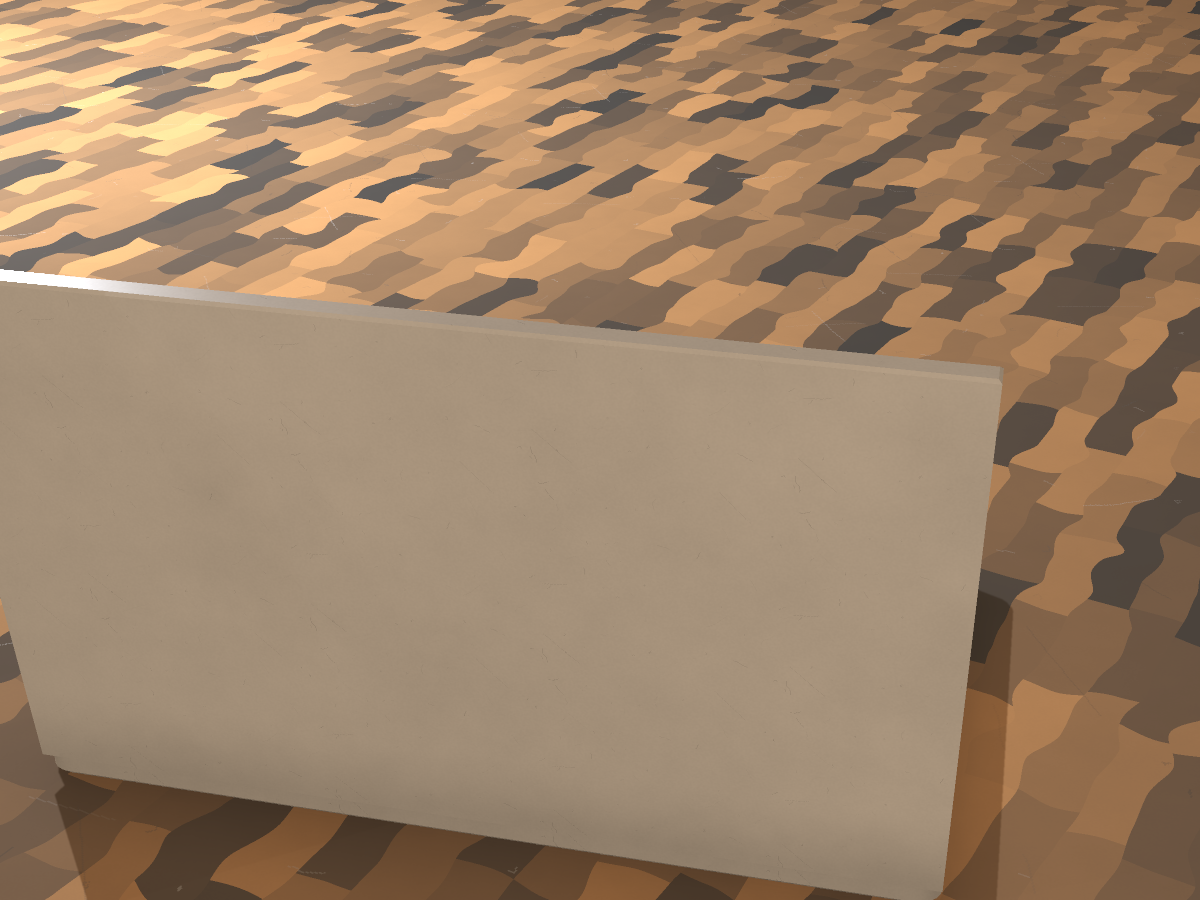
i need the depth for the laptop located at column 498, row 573 About 0.547 metres
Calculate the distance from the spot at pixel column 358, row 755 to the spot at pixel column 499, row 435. About 0.145 metres
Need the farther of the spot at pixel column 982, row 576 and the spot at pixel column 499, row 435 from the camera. The spot at pixel column 982, row 576
